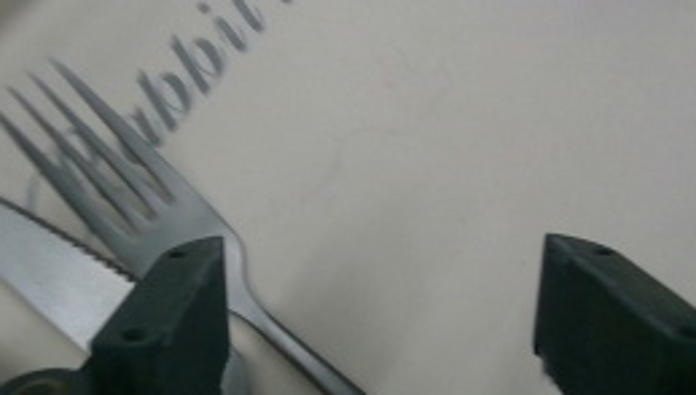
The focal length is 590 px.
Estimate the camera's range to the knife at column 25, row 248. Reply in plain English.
The knife at column 25, row 248 has a depth from the camera of 13.4 cm.
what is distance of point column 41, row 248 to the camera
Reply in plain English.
From the lens, point column 41, row 248 is about 13.4 cm away.
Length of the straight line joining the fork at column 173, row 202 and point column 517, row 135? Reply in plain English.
A string stretched from the fork at column 173, row 202 to point column 517, row 135 would measure 9.4 cm.
